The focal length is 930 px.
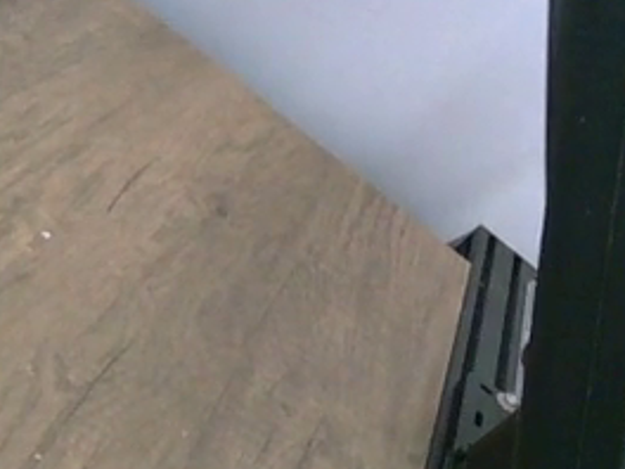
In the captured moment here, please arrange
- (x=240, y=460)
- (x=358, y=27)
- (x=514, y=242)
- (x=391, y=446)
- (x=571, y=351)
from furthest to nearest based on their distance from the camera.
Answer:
1. (x=514, y=242)
2. (x=358, y=27)
3. (x=391, y=446)
4. (x=240, y=460)
5. (x=571, y=351)

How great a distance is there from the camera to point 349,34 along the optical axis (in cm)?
78.2

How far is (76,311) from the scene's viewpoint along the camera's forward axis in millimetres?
492

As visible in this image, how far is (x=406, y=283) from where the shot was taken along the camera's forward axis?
2.306 feet

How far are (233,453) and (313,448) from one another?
0.186 feet

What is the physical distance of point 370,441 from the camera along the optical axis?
0.56m

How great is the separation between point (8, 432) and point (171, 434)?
8.6 cm

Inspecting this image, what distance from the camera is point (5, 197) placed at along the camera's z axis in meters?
0.52

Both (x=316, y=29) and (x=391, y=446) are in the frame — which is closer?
(x=391, y=446)

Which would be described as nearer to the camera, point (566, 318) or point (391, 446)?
point (566, 318)

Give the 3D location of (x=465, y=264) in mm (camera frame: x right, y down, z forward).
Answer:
(128, 26, 777)

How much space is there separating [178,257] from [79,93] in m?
0.14

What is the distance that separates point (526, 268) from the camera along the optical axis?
0.84 metres

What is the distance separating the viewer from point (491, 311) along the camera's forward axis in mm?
742

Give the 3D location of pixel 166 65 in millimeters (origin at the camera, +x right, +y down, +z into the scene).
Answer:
(-108, -125, 714)

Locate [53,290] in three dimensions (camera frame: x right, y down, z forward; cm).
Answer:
(-13.7, 3.0, 49.3)

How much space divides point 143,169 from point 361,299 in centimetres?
17.3

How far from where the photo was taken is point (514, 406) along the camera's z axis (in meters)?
0.66

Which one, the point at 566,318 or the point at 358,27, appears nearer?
the point at 566,318

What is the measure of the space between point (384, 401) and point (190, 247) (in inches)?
6.20

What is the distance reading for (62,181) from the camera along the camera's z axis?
0.56 m

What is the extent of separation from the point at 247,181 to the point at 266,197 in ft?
0.06

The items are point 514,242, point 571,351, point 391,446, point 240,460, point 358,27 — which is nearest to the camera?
point 571,351
